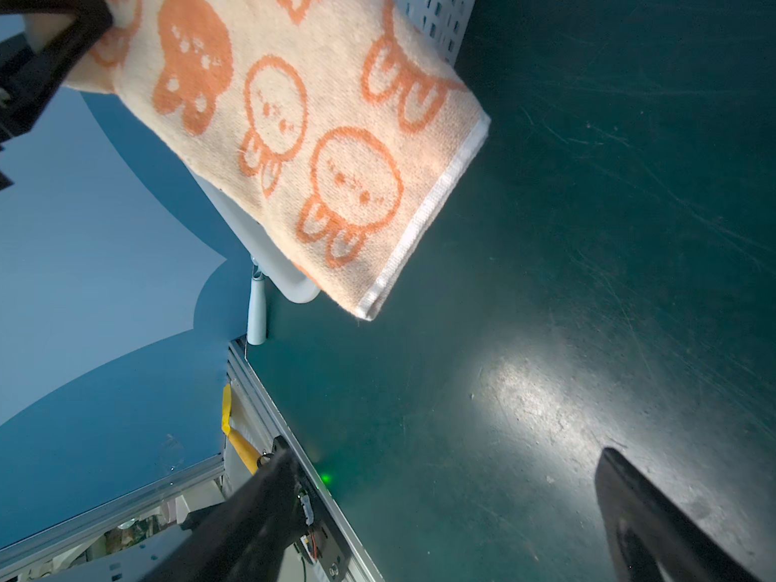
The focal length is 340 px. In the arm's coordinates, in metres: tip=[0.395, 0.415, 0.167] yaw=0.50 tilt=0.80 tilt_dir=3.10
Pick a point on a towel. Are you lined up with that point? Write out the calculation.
Towel: pixel (306, 101)
Spot straight below the gripper: (594, 351)
Gap right in the image ≈ -0.106 m
Gap up in the image ≈ 0.127 m
Image right, in the arm's axes = (cos(yaw), sin(yaw)) = (cos(0.50), sin(0.50)) = (0.878, 0.479)
Image up, in the arm's axes = (-sin(yaw), cos(yaw)) = (-0.479, 0.878)
Move = gap right × image right + gap up × image up = -0.106 × (0.878, 0.479) + 0.127 × (-0.479, 0.878) = (-0.154, 0.061) m
Target = tip + move = (0.395, 0.415) + (-0.154, 0.061) = (0.241, 0.476) m
Distance to move = √((-0.154)² + 0.061²) = 0.166 m
Lined up (within 0.02 m)? 0.166 ≥ 0.02, so no
